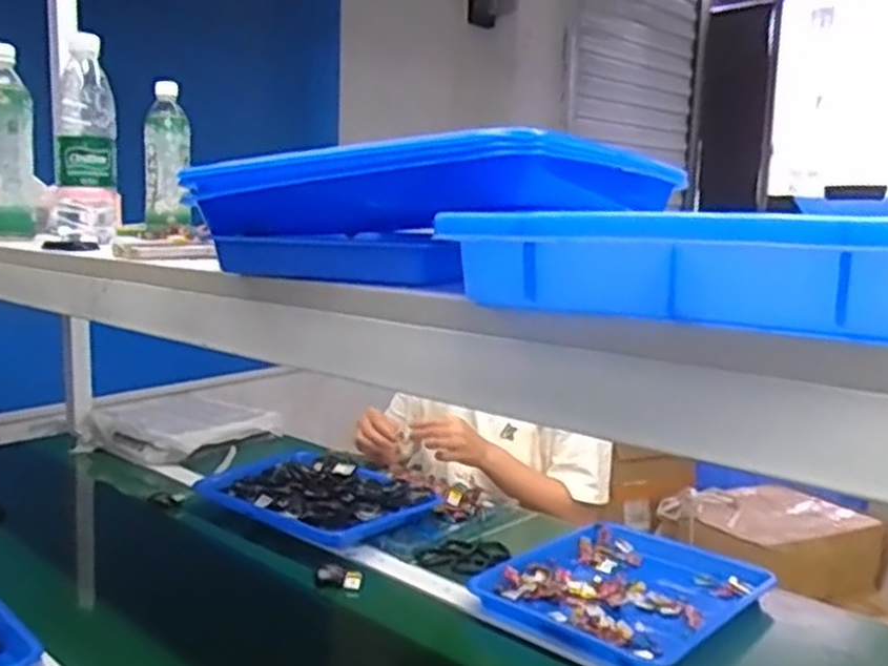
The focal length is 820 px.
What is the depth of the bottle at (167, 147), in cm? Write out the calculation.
Edge pixels: (166, 79), (168, 228)
Physical size ≈ 21.2 cm
Apparent size = √((168 − 166)² + (228 − 79)²) = 149 px
Distance from the camera = focal length × physical size / apparent size = 820 × 21.2 / 149 = 116.7 cm
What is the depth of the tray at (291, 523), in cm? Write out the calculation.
Edge pixels: (192, 487), (441, 503)
Physical size ≈ 39.2 cm
Apparent size = √((441 − 192)² + (503 − 487)²) = 250 px
Distance from the camera = focal length × physical size / apparent size = 820 × 39.2 / 250 = 128.6 cm
